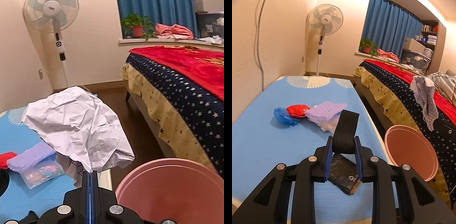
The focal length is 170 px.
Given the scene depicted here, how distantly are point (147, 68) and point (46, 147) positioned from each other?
56.9 centimetres

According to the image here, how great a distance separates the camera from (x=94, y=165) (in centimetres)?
12.9

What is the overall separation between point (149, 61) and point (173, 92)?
0.971ft

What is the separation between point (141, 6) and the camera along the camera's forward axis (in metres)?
1.96

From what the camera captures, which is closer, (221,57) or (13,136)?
(13,136)

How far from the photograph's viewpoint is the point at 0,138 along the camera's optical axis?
0.47 m

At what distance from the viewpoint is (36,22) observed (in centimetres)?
111.7

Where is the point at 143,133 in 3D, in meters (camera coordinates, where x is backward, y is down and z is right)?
(-1.063, 0.133, 0.203)

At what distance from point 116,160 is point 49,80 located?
1634 mm

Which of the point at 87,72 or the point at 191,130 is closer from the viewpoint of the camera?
the point at 191,130

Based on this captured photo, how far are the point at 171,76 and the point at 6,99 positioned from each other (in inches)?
30.30

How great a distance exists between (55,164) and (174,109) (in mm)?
374

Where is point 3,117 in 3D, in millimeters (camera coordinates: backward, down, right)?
(-621, 11, -462)

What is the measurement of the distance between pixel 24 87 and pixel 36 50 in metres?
0.48

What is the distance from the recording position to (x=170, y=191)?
0.36 m

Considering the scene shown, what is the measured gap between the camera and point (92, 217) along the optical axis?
7.1 cm

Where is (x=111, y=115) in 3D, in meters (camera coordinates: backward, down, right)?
(-0.151, 0.003, 0.000)

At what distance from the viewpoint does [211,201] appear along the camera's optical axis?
0.28 meters

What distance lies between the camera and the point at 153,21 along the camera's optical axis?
203.8 cm

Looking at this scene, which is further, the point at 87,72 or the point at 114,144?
the point at 87,72

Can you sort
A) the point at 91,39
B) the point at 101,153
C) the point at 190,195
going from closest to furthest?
1. the point at 101,153
2. the point at 190,195
3. the point at 91,39

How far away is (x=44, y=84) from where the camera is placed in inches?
56.66

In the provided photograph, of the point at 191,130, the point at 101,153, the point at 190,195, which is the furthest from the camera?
the point at 191,130
